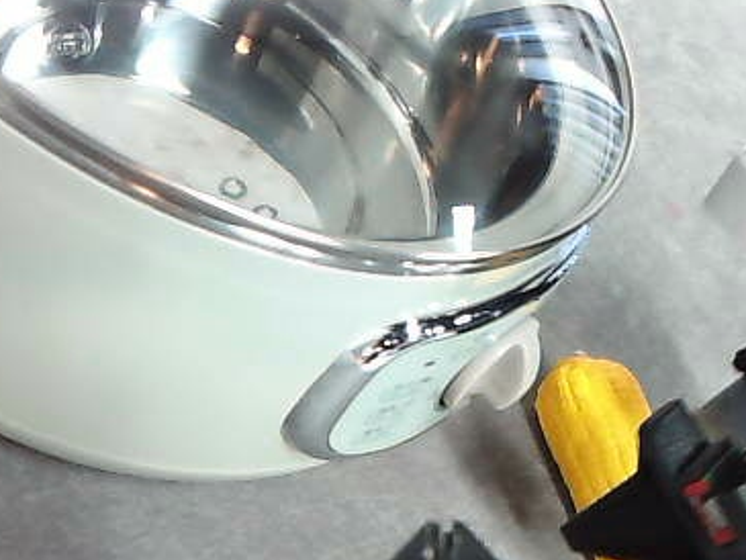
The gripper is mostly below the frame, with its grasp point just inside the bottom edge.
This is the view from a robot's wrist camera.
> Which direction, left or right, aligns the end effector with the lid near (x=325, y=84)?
left
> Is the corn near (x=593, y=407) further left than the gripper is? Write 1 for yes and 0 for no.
0
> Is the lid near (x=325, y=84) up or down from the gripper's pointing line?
up
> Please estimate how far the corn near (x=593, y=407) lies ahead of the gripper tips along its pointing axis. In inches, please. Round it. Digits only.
9
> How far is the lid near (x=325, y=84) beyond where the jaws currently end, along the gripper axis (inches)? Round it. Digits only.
11
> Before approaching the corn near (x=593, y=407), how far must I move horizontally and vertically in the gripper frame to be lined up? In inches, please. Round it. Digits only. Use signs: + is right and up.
(2, -3)
